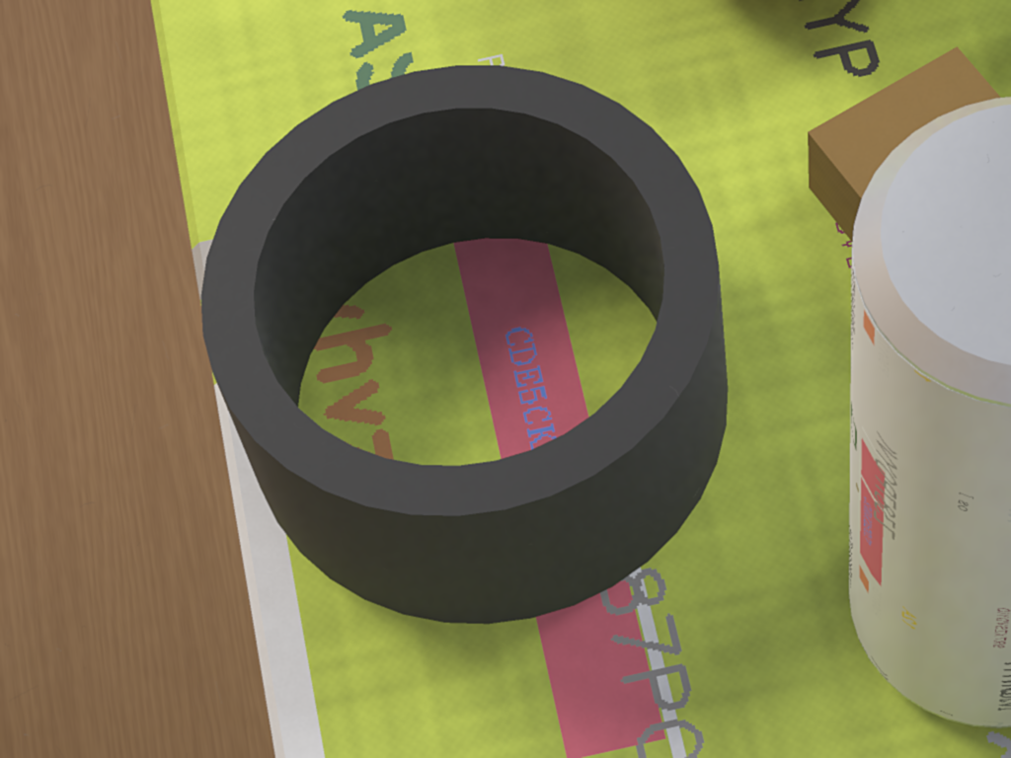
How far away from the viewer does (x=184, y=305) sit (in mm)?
1514

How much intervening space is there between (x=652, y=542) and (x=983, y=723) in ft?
0.232

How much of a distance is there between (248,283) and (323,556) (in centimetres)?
5.4

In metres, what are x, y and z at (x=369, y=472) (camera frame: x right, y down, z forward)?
(-0.024, 0.017, 0.495)

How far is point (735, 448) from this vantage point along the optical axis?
54.3cm

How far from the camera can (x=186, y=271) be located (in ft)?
4.999

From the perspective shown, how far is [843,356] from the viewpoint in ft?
1.806

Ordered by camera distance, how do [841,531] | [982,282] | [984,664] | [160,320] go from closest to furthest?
[982,282]
[984,664]
[841,531]
[160,320]

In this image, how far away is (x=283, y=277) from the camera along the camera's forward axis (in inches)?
21.11

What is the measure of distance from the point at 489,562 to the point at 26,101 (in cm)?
113.2

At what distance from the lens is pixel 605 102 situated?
0.527m

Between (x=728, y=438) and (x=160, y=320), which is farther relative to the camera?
(x=160, y=320)

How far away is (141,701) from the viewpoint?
4.611 feet

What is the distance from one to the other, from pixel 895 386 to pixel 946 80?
0.157 metres

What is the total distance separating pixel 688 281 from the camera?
507 mm

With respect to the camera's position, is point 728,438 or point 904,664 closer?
point 904,664

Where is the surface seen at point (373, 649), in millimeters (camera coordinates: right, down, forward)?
(-25, 52, 531)

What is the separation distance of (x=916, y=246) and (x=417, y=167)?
0.161 m

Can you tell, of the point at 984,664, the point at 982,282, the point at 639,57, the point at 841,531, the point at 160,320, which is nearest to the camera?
the point at 982,282

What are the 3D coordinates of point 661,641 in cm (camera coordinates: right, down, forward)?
(3.0, 4.9, 52.6)

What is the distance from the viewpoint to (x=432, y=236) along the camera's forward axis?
22.37 inches

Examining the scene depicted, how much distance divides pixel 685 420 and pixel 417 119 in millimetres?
80
